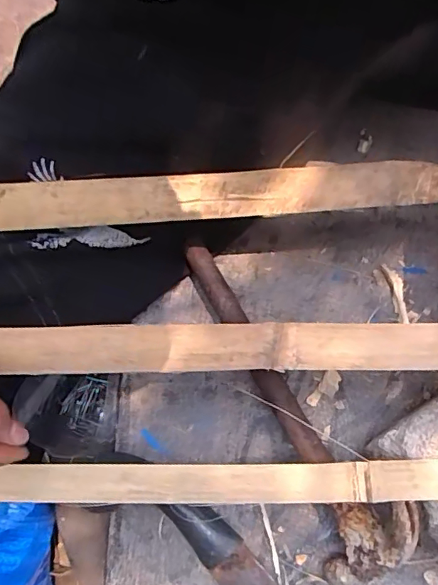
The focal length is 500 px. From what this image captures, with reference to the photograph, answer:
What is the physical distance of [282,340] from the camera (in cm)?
34.3

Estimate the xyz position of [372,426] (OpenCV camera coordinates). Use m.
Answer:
(0.131, 0.115, 0.401)

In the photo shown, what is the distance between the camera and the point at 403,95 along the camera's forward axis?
38.3 centimetres

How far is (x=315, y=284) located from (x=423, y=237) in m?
0.10

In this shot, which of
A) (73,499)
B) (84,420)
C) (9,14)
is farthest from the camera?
(9,14)

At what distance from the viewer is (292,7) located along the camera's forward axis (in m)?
0.40

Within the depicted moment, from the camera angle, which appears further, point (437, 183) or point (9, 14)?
point (9, 14)

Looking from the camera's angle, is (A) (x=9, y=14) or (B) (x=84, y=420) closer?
(B) (x=84, y=420)

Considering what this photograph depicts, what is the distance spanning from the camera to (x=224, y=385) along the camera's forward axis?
42.7 cm

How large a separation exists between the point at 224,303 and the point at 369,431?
0.16m

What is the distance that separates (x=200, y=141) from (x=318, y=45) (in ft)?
0.36

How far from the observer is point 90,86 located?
0.41 meters

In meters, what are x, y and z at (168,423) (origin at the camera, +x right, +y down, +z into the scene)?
(-0.042, 0.116, 0.422)

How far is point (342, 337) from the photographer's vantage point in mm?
340

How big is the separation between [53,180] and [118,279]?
90 millimetres

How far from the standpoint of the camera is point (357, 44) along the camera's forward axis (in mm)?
393

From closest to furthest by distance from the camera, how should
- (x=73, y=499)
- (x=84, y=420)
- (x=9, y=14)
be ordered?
1. (x=73, y=499)
2. (x=84, y=420)
3. (x=9, y=14)

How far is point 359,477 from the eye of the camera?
1.013 ft

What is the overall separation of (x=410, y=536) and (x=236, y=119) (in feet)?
1.08

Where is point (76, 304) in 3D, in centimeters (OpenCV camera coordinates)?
(-11.8, 1.5, 43.6)

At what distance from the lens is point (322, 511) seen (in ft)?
1.26
